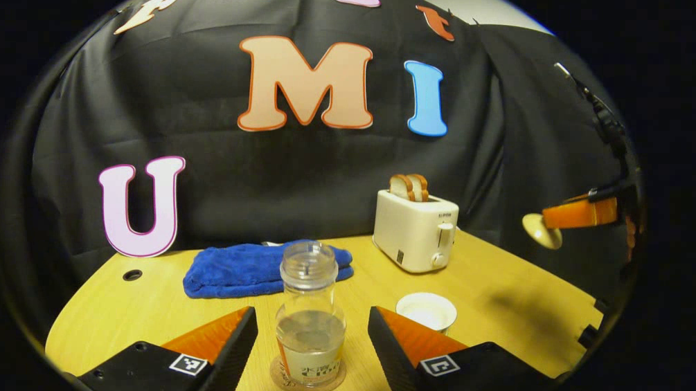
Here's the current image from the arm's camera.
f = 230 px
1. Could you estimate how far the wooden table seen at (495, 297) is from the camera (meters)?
0.329 m
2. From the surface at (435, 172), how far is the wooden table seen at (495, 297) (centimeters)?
44.5 cm
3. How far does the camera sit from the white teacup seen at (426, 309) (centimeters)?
25.0 cm
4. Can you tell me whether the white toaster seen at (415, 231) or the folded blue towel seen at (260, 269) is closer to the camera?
the folded blue towel
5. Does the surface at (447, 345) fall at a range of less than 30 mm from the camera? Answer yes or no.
no
